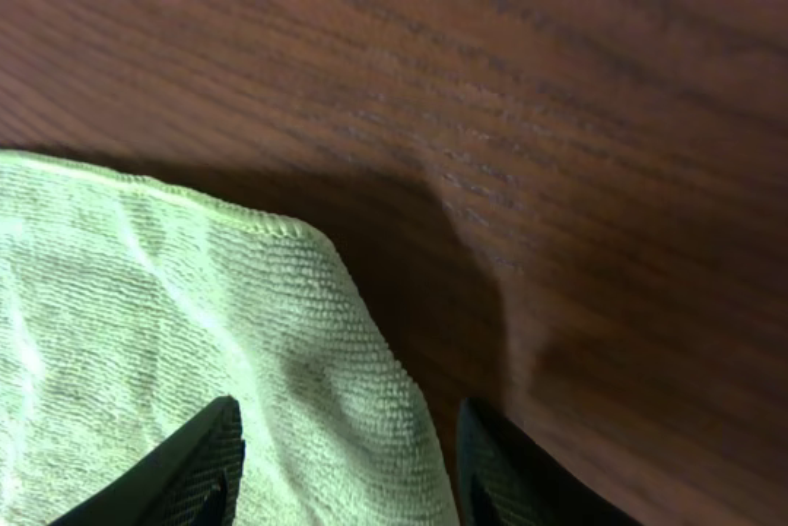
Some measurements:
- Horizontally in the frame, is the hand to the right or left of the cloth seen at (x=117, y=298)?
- Right
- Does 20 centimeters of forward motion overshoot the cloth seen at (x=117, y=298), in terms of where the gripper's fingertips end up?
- Yes
